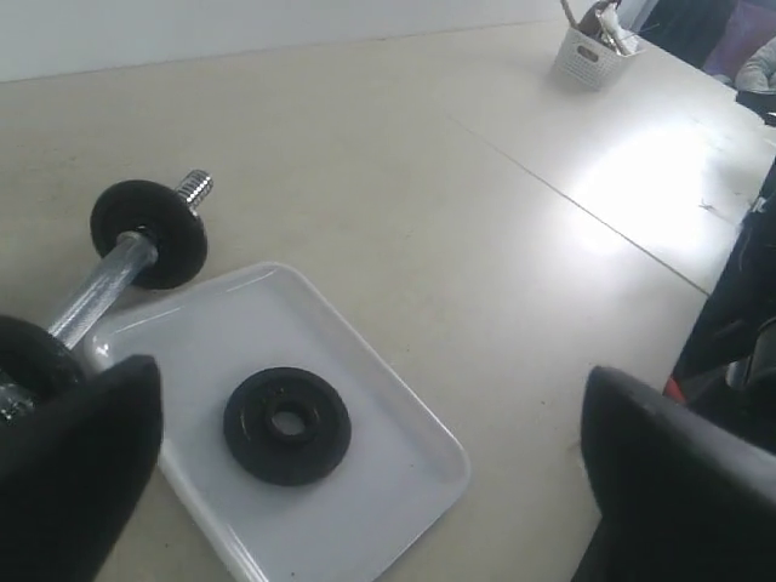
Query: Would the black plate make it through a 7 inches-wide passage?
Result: Yes
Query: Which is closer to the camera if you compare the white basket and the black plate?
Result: black plate
